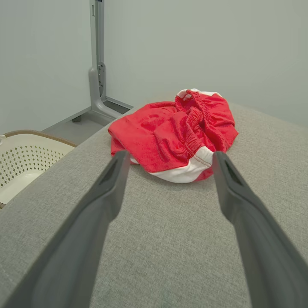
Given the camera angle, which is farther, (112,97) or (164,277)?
(112,97)

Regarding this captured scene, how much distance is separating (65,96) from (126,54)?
310 mm

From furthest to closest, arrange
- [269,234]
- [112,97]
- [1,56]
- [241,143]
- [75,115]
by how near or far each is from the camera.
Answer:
[112,97] → [75,115] → [1,56] → [241,143] → [269,234]

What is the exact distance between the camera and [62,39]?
0.672 m

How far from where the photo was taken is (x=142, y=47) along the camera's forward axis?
822mm

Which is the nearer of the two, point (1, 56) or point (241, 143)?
point (241, 143)

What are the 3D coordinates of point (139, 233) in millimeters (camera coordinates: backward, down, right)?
(-208, 78, -14)

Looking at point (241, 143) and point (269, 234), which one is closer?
point (269, 234)

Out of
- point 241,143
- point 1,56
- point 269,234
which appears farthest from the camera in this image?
point 1,56

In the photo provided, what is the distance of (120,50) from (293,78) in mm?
665

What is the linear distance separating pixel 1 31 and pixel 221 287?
0.686 metres

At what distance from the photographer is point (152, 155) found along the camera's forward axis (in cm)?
25.2

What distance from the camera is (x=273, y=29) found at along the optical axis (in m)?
0.598

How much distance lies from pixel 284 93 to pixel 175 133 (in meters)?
0.597

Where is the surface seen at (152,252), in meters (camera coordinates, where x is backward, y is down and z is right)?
(-0.197, 0.092, -0.001)

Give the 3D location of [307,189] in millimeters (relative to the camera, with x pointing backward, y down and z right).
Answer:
(-266, 47, 204)

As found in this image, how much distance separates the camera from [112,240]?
0.202 m

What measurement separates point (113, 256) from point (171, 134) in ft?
0.509

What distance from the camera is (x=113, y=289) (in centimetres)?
17.5

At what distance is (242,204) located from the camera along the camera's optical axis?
73mm

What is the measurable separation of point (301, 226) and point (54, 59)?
0.770 metres

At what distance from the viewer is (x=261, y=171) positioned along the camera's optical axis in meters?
0.285

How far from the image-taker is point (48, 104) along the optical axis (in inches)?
28.67
